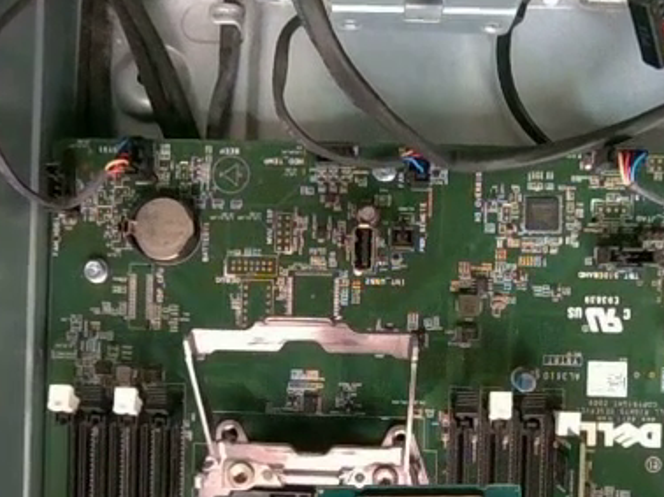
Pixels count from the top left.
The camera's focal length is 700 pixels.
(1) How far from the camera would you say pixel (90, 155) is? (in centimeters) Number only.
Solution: 23.7
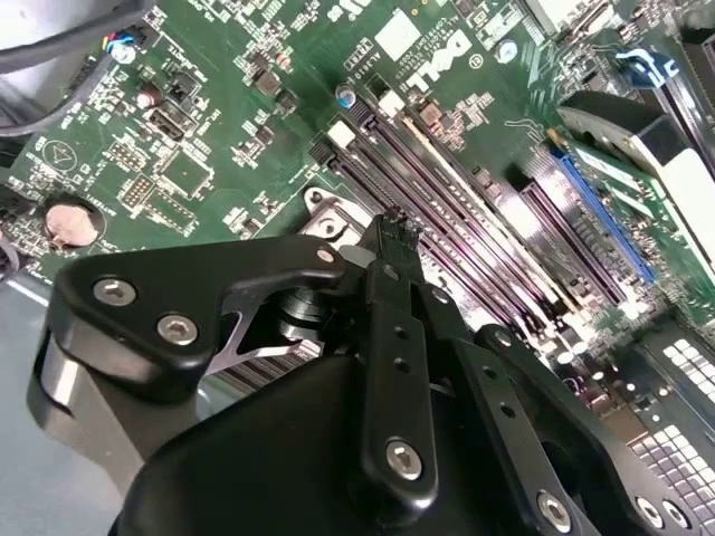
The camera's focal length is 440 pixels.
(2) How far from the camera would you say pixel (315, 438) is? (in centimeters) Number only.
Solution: 7.1
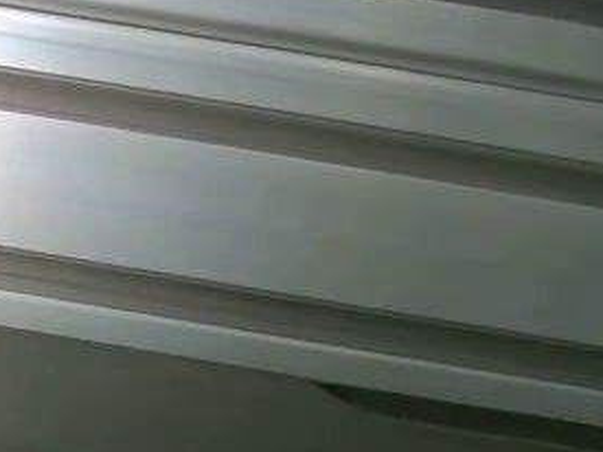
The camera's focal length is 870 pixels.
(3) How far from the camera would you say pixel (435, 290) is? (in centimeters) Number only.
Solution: 21.6
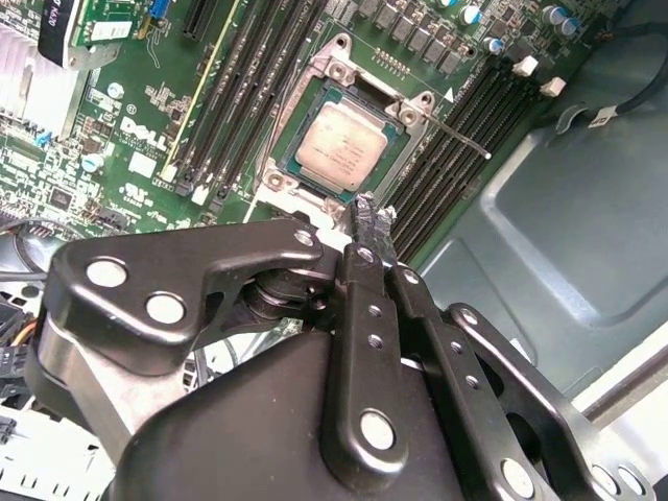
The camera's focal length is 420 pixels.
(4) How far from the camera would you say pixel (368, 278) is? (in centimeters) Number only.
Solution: 11.3
